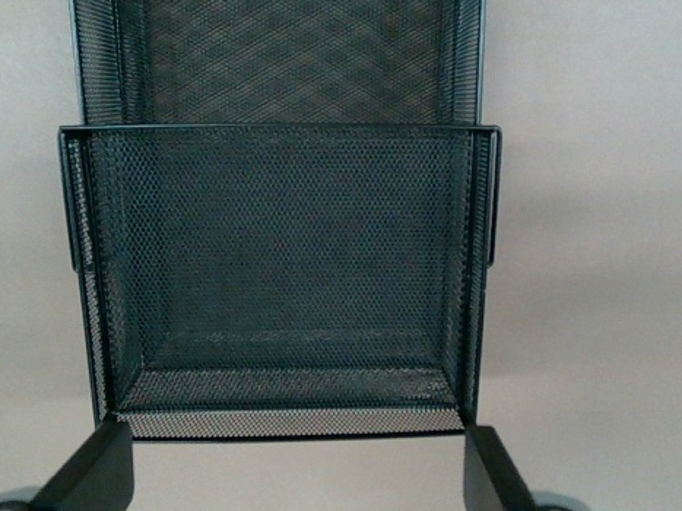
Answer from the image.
**What's the camera's distance to point (138, 66)? Tell me briefly.**
The depth of point (138, 66) is 17.0 inches.

**In three-dimensional space, how far apart are point (640, 155) and point (110, 354)? Tell me briefly.**
Going straight from point (640, 155) to point (110, 354) covers 17.8 inches.

**Tell me how far into the scene point (545, 174) sits, measured from the camera. Tell me briefly.**
The range from the camera to point (545, 174) is 19.1 inches.

**ok so point (110, 354) and point (640, 155), which one is further away from the camera in this shot
Use a full sentence.**
Of point (110, 354) and point (640, 155), the more remote from the camera is point (640, 155).

**Tell me the distance from the viewpoint to point (387, 9). Tell me briefly.**
By my estimate, point (387, 9) is 17.4 inches from the camera.

**Distance, point (415, 177) to point (545, 174)? Tell me briefly.**
Straight-line distance, point (415, 177) to point (545, 174): 4.5 inches.

**How far into the scene is point (415, 177), counting from the camera? Tell me briefly.**
The z-distance from the camera to point (415, 177) is 18.8 inches.

